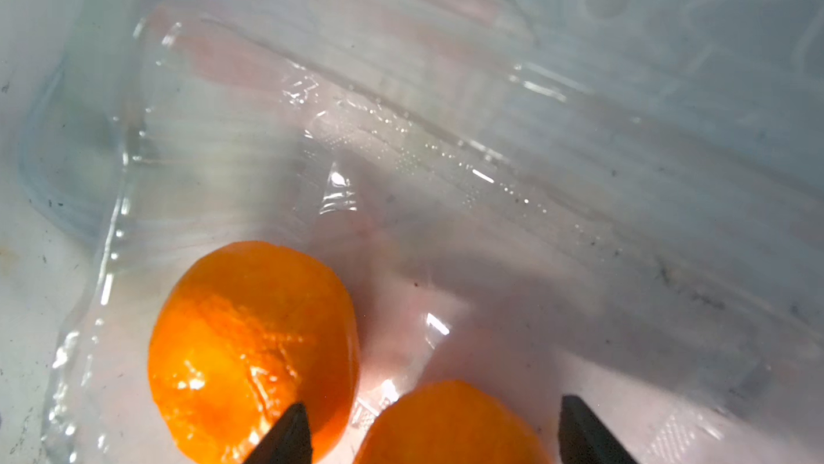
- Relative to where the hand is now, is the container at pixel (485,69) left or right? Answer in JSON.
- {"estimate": "right"}
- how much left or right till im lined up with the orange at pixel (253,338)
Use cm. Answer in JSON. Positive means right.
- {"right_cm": -4.5}
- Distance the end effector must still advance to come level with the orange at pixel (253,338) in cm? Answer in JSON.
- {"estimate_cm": 1.3}
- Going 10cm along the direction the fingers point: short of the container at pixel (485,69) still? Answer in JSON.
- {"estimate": false}
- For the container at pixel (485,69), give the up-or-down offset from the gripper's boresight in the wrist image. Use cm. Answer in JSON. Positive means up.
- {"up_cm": 6.6}
